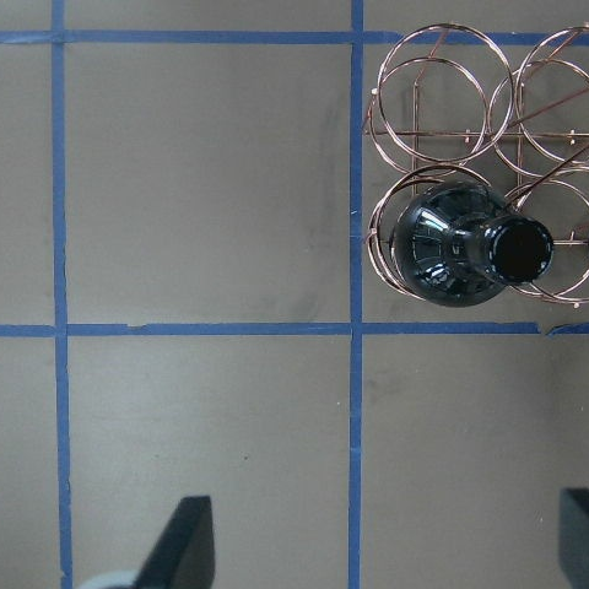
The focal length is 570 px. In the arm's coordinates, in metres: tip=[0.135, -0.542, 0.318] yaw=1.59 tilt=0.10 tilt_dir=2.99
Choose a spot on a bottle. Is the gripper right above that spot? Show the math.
Bottle: at (461, 246)
Spot straight below the gripper: (349, 365)
Gap right in the image ≈ 0.051 m
Gap up in the image ≈ 0.082 m
Image right, in the arm's axes = (cos(yaw), sin(yaw)) = (cos(1.59), sin(1.59)) = (-0.019, 1.000)
Image up, in the arm's axes = (-sin(yaw), cos(yaw)) = (-1.000, -0.019)
Move = gap right × image right + gap up × image up = 0.051 × (-0.019, 1.000) + 0.082 × (-1.000, -0.019) = (-0.083, 0.049) m
Goal = tip + move = (0.135, -0.542) + (-0.083, 0.049) = (0.052, -0.493) m
Distance to move = √((-0.083)² + 0.049²) = 0.096 m
Lined up (within 0.02 m)? 0.096 ≥ 0.02, so no
